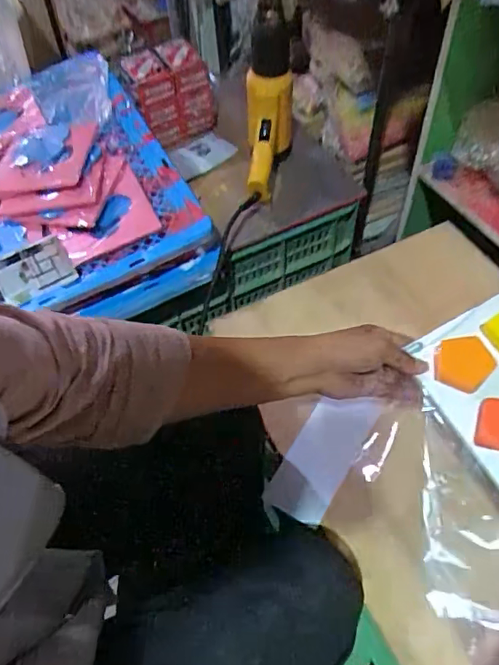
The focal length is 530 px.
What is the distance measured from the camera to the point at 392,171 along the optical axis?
3.822 ft

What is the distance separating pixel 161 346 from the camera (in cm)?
41.5

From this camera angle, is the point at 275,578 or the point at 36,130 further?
the point at 36,130

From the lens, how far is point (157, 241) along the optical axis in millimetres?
739

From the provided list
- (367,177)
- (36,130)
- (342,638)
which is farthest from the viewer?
(367,177)

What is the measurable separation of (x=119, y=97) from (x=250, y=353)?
0.611 metres

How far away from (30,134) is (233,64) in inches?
37.10

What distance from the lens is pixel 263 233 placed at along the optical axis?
2.817 feet

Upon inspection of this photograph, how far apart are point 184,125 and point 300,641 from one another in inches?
32.83

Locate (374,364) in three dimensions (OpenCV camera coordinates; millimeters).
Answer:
(119, 31, 508)

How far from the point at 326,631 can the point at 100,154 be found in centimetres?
67.9

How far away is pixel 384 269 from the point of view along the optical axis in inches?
30.86

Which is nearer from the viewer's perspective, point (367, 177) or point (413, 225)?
point (413, 225)

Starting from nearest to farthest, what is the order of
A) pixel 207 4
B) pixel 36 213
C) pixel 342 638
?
1. pixel 342 638
2. pixel 36 213
3. pixel 207 4

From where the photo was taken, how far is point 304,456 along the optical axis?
0.615 meters

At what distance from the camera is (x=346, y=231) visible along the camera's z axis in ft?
3.099

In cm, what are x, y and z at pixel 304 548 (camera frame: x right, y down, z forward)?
(5.9, 23.2, 56.2)

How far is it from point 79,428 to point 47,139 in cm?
58.0

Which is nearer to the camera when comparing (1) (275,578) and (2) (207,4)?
(1) (275,578)

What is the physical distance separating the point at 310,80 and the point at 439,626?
110.7 cm

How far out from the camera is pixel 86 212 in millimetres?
738

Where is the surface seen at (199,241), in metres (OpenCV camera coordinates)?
(-0.068, -0.125, 0.738)

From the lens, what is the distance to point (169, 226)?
75.3 cm
